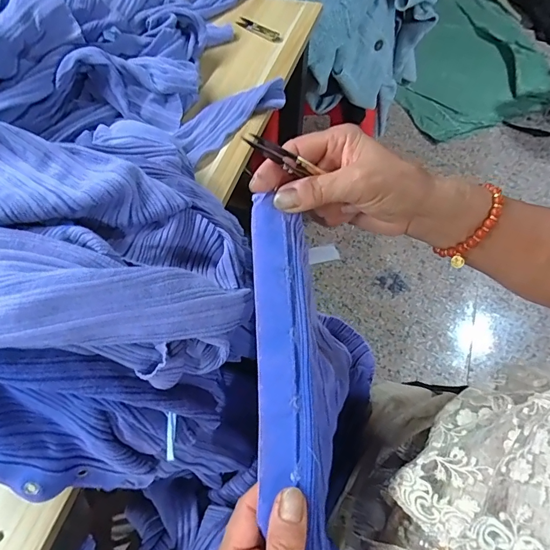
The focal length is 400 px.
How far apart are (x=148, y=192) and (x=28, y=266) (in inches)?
3.81

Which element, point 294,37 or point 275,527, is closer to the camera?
point 275,527

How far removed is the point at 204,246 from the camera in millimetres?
316

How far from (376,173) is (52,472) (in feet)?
1.039

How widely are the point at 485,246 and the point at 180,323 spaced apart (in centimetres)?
23.9

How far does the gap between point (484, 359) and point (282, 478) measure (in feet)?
3.504

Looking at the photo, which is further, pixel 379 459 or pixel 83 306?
pixel 379 459

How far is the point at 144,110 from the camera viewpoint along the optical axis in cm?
55.5

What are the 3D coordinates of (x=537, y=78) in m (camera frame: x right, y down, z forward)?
(1.199, -0.894, 1.846)

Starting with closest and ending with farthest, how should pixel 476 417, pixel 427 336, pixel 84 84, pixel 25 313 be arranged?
pixel 25 313, pixel 476 417, pixel 84 84, pixel 427 336

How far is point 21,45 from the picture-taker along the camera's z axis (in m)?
0.467

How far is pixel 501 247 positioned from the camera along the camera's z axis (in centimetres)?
31.7

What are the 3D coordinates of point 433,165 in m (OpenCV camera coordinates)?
(0.604, -0.417, 1.539)

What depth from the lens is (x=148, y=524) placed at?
422 millimetres

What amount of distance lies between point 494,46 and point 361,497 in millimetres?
2270

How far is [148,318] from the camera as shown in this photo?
9.66 inches

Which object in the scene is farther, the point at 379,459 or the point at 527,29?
the point at 527,29

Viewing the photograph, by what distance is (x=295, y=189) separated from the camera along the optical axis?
0.940 feet

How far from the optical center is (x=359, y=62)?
0.928 m

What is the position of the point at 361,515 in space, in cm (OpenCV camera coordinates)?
(7.6, 21.1, 35.5)

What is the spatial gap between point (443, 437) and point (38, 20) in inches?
24.53

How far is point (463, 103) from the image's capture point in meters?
1.714

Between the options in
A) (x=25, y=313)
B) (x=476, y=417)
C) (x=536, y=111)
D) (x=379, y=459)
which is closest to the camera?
(x=25, y=313)
